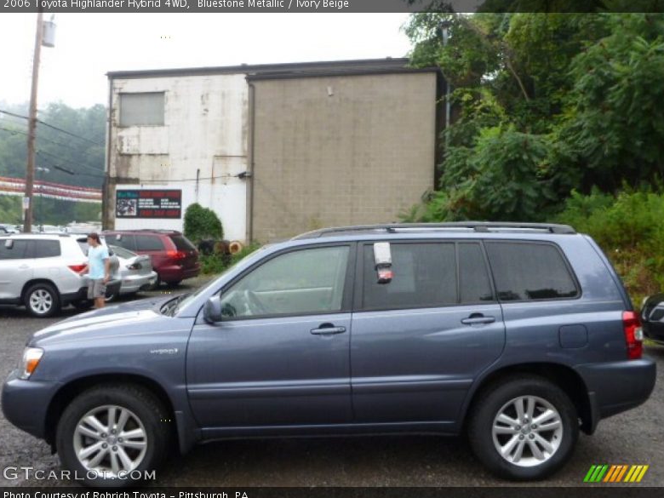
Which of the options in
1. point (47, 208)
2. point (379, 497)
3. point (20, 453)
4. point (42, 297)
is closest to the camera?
point (379, 497)

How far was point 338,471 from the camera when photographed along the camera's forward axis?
189 inches

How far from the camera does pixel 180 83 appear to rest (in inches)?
1013

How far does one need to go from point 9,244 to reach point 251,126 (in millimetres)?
12951

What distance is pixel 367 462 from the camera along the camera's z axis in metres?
4.98

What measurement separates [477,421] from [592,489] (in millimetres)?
882

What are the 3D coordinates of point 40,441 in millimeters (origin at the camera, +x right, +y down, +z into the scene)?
(-2437, 1608, 5468)

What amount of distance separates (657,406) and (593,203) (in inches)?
376

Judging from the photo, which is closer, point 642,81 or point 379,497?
point 379,497

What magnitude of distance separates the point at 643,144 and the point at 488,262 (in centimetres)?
1172

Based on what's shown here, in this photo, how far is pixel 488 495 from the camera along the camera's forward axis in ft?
14.3

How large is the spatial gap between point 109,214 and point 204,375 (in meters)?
23.4

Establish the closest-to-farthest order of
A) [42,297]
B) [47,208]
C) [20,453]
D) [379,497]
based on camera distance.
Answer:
[379,497] < [20,453] < [42,297] < [47,208]

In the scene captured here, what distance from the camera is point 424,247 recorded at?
15.9ft

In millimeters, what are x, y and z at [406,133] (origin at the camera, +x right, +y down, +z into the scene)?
(2617, -4068, 23006)

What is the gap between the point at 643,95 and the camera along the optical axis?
13909mm

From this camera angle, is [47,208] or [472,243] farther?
[47,208]

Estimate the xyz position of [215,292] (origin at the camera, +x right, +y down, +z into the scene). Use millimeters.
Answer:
(-832, 311, 4686)

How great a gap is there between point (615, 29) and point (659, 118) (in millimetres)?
2437

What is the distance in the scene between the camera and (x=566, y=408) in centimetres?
459

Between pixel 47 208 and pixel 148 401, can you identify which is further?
pixel 47 208

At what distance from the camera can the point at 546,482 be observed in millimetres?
4587

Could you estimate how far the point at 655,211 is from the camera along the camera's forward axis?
44.2ft
